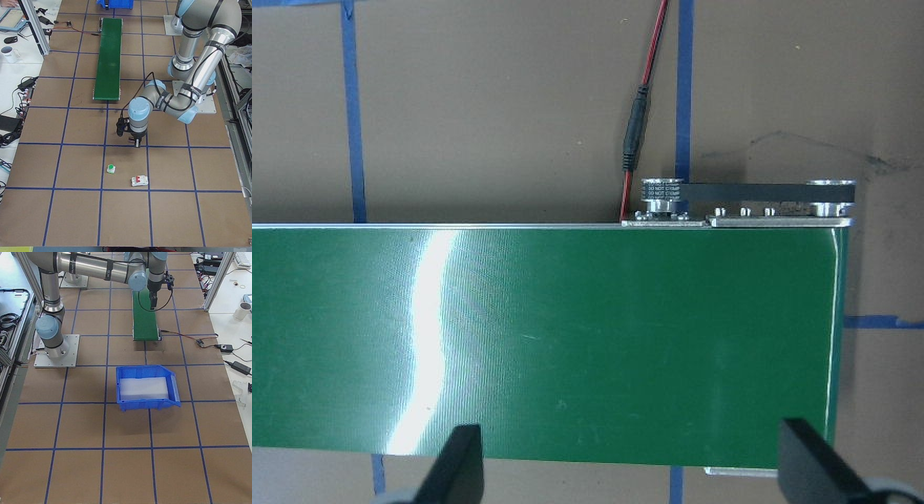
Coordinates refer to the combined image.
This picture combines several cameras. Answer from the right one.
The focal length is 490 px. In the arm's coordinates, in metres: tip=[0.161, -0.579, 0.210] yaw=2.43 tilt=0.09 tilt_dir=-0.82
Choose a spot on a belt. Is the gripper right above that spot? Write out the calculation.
Belt: at (546, 347)
Spot straight below the gripper: (631, 330)
Error right in the picture ≈ -0.053 m
Error up in the picture ≈ -0.012 m
Picture right, in the arm's axes = (cos(yaw), sin(yaw)) = (cos(2.43), sin(2.43)) = (-0.757, 0.653)
Picture up, in the arm's axes = (-sin(yaw), cos(yaw)) = (-0.653, -0.757)
Move = error right × picture right + error up × picture up = -0.053 × (-0.757, 0.653) + (-0.012) × (-0.653, -0.757) = (0.048, -0.026) m
Target = tip + move = (0.161, -0.579) + (0.048, -0.026) = (0.209, -0.605) m
Length of the move = √(0.048² + (-0.026)²) = 0.055 m
Lined up (within 0.02 m)? 0.055 ≥ 0.02, so no
